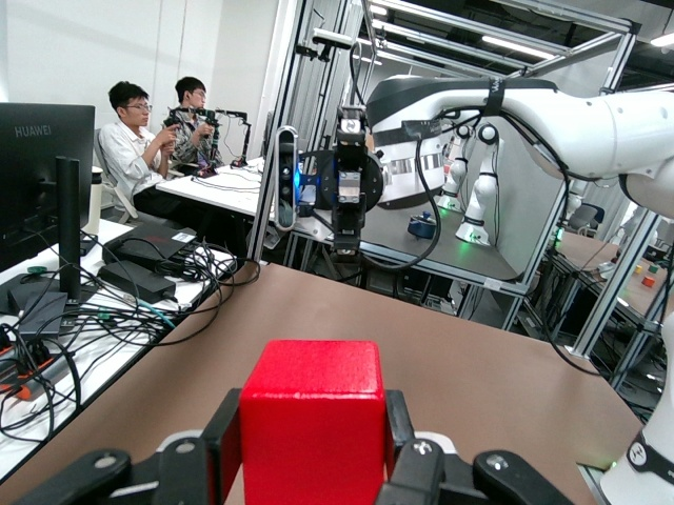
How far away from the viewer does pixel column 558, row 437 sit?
around 37.4 in
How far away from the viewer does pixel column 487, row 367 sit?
around 46.4 in
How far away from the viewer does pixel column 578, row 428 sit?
around 39.5 in
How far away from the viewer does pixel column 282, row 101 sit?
around 50.2 in
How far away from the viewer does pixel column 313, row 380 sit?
around 5.7 in
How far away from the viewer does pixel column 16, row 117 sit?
around 30.2 in
